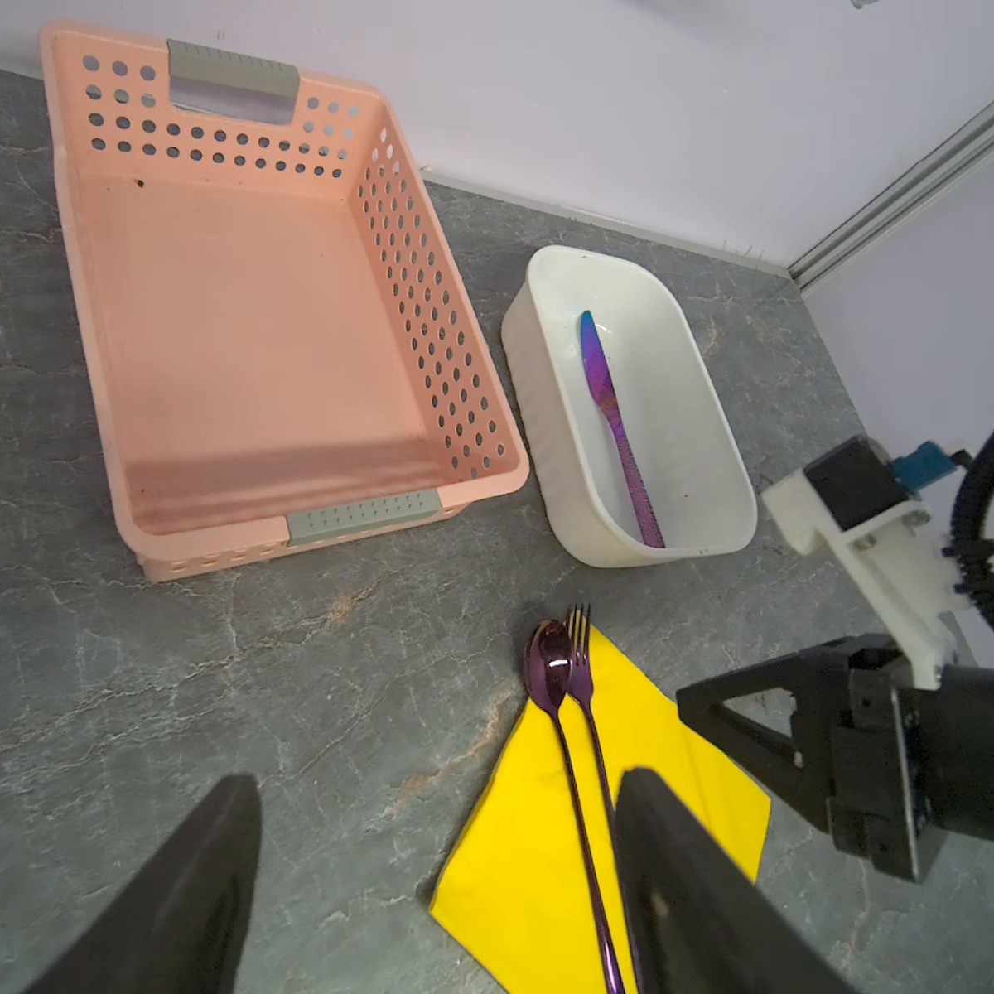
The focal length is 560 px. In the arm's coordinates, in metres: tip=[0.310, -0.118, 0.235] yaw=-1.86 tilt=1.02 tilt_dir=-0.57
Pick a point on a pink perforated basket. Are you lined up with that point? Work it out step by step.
Pink perforated basket: at (415, 284)
Where the gripper would land, going straight down: (238, 815)
Error right in the image ~ 0.066 m
Error up in the image ~ 0.304 m
Image right, in the arm's axes = (cos(yaw), sin(yaw)) = (cos(-1.86), sin(-1.86)) = (-0.285, -0.958)
Image up, in the arm's axes = (-sin(yaw), cos(yaw)) = (0.958, -0.285)
Move = error right * image right + error up * image up = 0.066 * (-0.285, -0.958) + 0.304 * (0.958, -0.285) = (0.272, -0.150) m
Target = tip + move = (0.310, -0.118) + (0.272, -0.150) = (0.582, -0.268) m
Distance to move = sqrt(0.272**2 + (-0.150)**2) = 0.311 m
Lined up (within 0.02 m)? 0.311 >= 0.02, so no
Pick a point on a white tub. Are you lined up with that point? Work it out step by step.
White tub: at (547, 481)
Where the gripper would land, going straight down: (238, 815)
Error right in the image ~ 0.188 m
Error up in the image ~ 0.201 m
Image right, in the arm's axes = (cos(yaw), sin(yaw)) = (cos(-1.86), sin(-1.86)) = (-0.285, -0.958)
Image up, in the arm's axes = (-sin(yaw), cos(yaw)) = (0.958, -0.285)
Move = error right * image right + error up * image up = 0.188 * (-0.285, -0.958) + 0.201 * (0.958, -0.285) = (0.139, -0.237) m
Target = tip + move = (0.310, -0.118) + (0.139, -0.237) = (0.449, -0.355) m
Distance to move = sqrt(0.139**2 + (-0.237)**2) = 0.275 m
Lined up (within 0.02 m)? 0.275 >= 0.02, so no
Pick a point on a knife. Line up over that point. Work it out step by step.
Knife: at (614, 412)
Where the gripper would land, going straight down: (238, 815)
Error right in the image ~ 0.267 m
Error up in the image ~ 0.282 m
Image right, in the arm's axes = (cos(yaw), sin(yaw)) = (cos(-1.86), sin(-1.86)) = (-0.285, -0.958)
Image up, in the arm's axes = (-sin(yaw), cos(yaw)) = (0.958, -0.285)
Move = error right * image right + error up * image up = 0.267 * (-0.285, -0.958) + 0.282 * (0.958, -0.285) = (0.194, -0.336) m
Target = tip + move = (0.310, -0.118) + (0.194, -0.336) = (0.504, -0.454) m
Distance to move = sqrt(0.194**2 + (-0.336)**2) = 0.388 m
Already lined up (within 0.02 m)? 0.388 >= 0.02, so no
